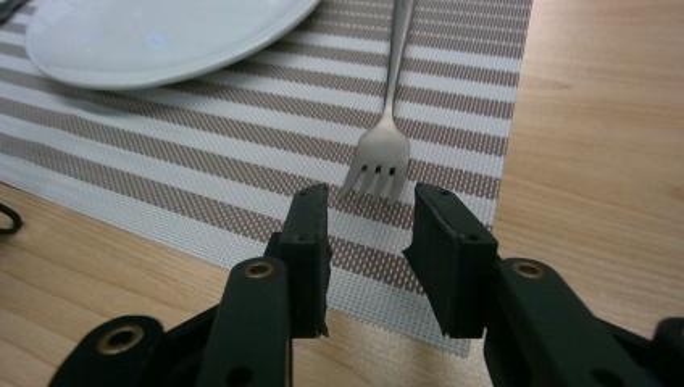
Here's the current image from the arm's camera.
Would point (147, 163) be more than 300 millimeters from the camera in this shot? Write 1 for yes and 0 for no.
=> 0
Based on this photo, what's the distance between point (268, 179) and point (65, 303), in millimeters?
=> They're about 91 millimeters apart.
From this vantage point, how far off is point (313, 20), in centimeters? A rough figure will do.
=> Somewhere near 22 centimeters.
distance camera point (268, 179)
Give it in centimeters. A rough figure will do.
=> Close to 15 centimeters.
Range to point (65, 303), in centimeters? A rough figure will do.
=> It's about 13 centimeters away.
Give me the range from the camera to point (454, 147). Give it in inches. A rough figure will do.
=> It's about 6 inches away.
